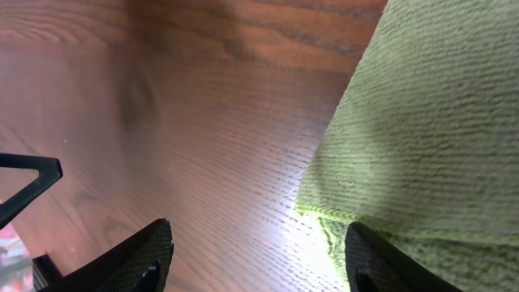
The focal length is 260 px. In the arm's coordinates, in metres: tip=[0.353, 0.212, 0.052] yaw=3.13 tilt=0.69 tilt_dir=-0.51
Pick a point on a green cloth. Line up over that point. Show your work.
Green cloth: at (413, 170)
Where the gripper would land: (311, 205)
Error right in the image ≈ 0.044 m
Error up in the image ≈ 0.025 m
Image right, in the arm's axes = (cos(yaw), sin(yaw)) = (cos(3.13), sin(3.13)) = (-1.000, 0.012)
Image up, in the arm's axes = (-sin(yaw), cos(yaw)) = (-0.012, -1.000)
Move = error right × image right + error up × image up = 0.044 × (-1.000, 0.012) + 0.025 × (-0.012, -1.000) = (-0.044, -0.024) m
Target = tip + move = (0.353, 0.212) + (-0.044, -0.024) = (0.309, 0.188) m
Length of the move = √((-0.044)² + (-0.024)²) = 0.050 m
Already lined up (within 0.02 m)? 0.050 ≥ 0.02, so no
